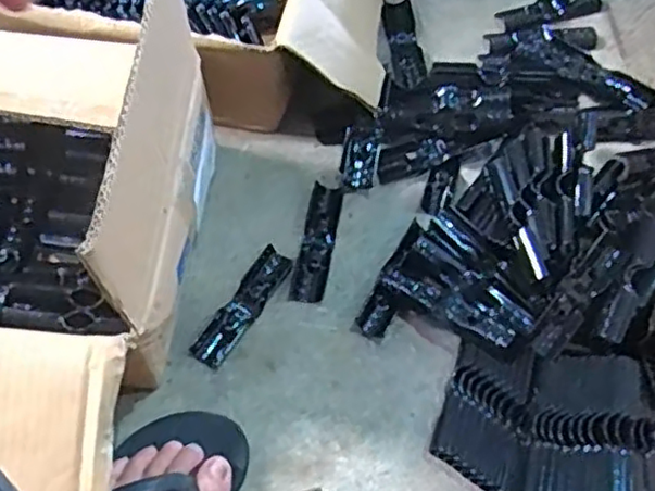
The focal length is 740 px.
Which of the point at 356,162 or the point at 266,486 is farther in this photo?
the point at 356,162

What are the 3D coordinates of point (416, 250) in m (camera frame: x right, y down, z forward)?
(0.084, 0.005, 0.695)

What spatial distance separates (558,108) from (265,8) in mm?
331

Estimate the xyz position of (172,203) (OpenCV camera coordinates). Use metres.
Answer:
(-0.125, -0.034, 0.588)

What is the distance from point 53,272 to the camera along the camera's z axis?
0.656 m

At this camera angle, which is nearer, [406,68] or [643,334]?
[643,334]

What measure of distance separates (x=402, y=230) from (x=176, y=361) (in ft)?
0.842

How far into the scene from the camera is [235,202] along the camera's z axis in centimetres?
75.4

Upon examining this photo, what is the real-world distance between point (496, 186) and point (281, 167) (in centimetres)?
22.4

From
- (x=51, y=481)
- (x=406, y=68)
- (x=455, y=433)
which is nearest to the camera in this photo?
(x=51, y=481)

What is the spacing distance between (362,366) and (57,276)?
0.285 m

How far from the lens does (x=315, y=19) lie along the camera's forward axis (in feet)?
2.334

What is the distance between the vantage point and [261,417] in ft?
2.145

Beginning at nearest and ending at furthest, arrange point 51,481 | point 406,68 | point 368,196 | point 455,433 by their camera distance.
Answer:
point 51,481 < point 455,433 < point 368,196 < point 406,68

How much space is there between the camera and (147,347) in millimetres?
581

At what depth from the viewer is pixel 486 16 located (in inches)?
34.83

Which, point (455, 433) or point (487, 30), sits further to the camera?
point (487, 30)

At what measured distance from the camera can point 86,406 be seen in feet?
1.735

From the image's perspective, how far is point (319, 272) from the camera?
0.719 meters

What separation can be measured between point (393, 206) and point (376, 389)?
19.3 centimetres

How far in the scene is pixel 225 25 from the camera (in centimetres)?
73.3

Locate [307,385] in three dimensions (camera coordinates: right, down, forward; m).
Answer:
(-0.018, 0.127, 0.668)

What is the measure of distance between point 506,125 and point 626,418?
0.326m
